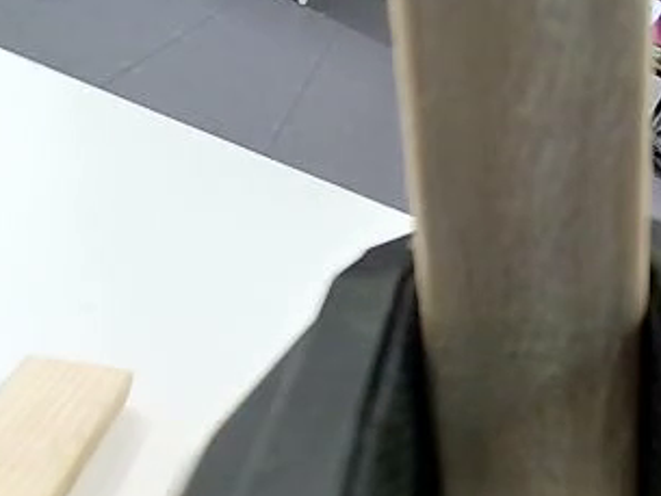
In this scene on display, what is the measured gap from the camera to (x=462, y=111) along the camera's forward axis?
0.059 m

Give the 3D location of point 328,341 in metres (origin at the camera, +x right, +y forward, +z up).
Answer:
(0.000, 0.065, -0.009)

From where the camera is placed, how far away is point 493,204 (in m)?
0.060

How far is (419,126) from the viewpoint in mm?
61

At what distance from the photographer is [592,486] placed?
0.220 ft

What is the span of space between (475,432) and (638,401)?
1.7 centimetres

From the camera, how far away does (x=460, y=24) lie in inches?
2.26

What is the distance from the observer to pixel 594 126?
0.056m

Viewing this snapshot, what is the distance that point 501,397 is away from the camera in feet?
0.217

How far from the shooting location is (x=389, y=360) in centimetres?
6.3

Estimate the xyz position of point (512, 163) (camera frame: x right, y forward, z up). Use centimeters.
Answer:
(1.7, 5.9, 0.8)

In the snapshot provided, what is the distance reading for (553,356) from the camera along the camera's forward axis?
63 millimetres

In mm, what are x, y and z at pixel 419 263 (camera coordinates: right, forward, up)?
(9, 66, -2)
